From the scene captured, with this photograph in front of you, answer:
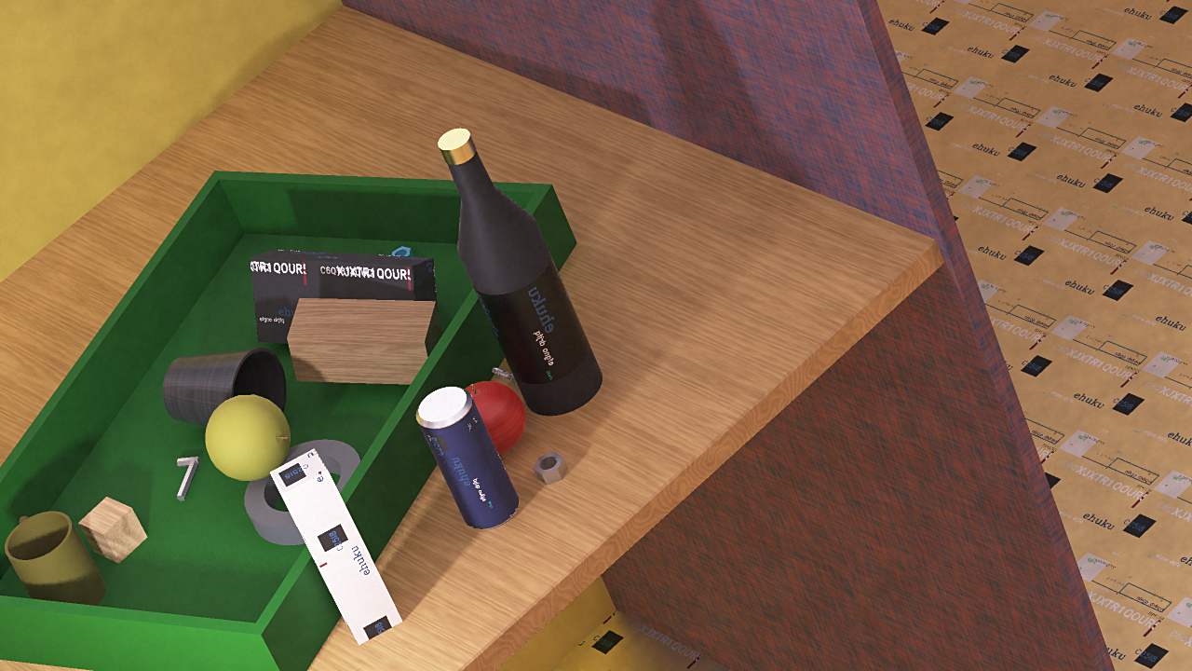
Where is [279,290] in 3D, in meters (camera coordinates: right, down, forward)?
(-0.304, -0.043, 4.097)

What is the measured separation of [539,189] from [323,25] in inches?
22.75

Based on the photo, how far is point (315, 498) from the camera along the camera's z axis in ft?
12.038

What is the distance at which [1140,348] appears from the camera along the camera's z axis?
517.8cm

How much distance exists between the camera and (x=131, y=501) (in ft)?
13.217

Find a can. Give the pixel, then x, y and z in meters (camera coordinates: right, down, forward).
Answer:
(467, 458), at (-0.113, 0.108, 3.772)

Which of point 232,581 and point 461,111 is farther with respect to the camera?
point 461,111

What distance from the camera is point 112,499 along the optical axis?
3977 millimetres

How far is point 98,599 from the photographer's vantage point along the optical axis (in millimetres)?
3926

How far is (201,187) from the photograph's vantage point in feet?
14.434

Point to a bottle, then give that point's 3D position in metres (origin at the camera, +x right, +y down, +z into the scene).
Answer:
[520,288], at (-0.068, -0.042, 3.829)

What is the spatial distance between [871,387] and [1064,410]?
0.952 m

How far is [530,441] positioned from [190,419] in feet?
1.140

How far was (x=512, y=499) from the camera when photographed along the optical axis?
3.823 metres

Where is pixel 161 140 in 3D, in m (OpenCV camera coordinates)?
(-0.456, -0.205, 4.470)

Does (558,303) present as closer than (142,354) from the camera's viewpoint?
Yes

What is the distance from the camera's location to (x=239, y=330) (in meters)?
4.181

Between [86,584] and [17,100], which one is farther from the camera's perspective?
[17,100]

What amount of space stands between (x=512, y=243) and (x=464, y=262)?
53mm
